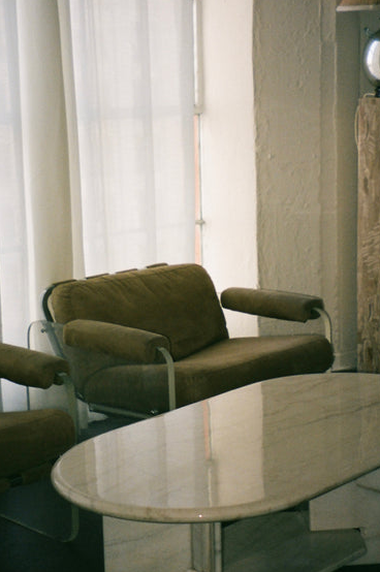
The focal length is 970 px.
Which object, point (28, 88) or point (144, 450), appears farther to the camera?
point (28, 88)

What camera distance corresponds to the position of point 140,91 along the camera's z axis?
4.00 metres

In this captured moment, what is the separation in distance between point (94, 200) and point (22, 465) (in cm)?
143

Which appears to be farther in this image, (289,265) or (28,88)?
(289,265)

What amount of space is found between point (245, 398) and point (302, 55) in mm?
2078

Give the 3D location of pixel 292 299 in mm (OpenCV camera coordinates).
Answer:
(399, 54, 3778)

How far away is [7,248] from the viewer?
145 inches

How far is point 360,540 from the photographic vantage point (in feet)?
8.80

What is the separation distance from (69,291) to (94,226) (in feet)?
1.62

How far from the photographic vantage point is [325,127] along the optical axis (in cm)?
451

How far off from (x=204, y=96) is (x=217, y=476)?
268 centimetres

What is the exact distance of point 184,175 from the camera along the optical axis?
13.9ft

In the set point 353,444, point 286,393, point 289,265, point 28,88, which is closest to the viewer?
point 353,444

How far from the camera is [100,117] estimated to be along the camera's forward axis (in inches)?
153

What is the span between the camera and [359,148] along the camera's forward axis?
414cm

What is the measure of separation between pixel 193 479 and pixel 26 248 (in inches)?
66.5

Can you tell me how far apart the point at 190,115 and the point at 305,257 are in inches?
35.3

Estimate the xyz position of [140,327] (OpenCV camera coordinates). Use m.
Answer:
(-0.19, 0.16, 3.70)

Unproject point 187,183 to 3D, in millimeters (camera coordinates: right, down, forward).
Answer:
(-11, -448, 4236)

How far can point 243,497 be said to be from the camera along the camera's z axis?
2149 millimetres

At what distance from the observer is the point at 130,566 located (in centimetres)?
251

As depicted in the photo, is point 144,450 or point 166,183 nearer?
point 144,450

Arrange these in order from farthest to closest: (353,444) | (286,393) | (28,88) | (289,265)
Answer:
(289,265) → (28,88) → (286,393) → (353,444)
